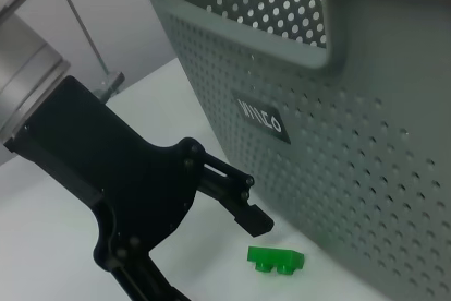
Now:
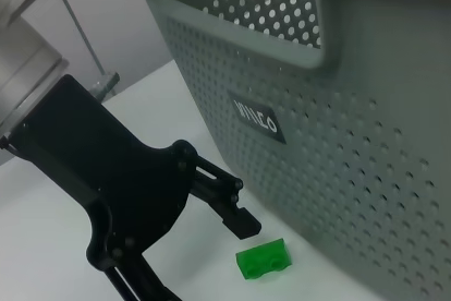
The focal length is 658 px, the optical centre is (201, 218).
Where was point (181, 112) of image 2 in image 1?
[185, 110]
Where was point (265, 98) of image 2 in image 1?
[269, 98]
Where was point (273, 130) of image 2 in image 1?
[278, 129]
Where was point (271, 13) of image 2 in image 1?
[275, 11]
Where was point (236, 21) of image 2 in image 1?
[240, 19]
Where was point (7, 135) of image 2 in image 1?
[13, 137]
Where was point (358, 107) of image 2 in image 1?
[364, 107]
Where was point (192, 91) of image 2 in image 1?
[196, 89]
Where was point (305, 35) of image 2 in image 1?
[309, 33]
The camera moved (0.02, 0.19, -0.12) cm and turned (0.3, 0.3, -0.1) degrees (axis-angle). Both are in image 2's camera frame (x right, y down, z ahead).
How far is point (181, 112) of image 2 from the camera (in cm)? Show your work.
In image 1: (185, 110)
Lens distortion: small
Corrected for the turn = (185, 110) rotated by (-0.3, -0.3, 0.1) degrees = (182, 113)
Shift in x = 182 - 181 = 1 px, too small to triangulate
Depth by eye: about 63.0 cm
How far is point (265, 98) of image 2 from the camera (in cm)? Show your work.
In image 1: (269, 98)
Lens distortion: small
Corrected for the turn = (269, 98) rotated by (-0.3, -0.3, 0.1) degrees = (266, 102)
Shift in y = 102 - 98 = 4 px, too small to triangulate
Depth by eye: about 32.0 cm
